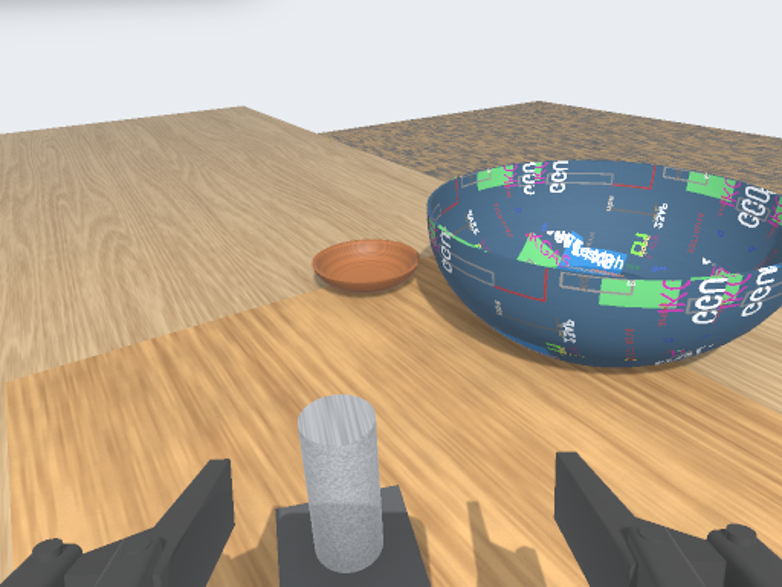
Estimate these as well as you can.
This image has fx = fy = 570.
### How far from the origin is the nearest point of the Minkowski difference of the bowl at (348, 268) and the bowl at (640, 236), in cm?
3.2

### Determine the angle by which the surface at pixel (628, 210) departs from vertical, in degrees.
24

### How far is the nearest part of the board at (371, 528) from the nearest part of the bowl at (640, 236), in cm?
11.9

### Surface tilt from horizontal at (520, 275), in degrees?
88

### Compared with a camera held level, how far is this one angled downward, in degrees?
27

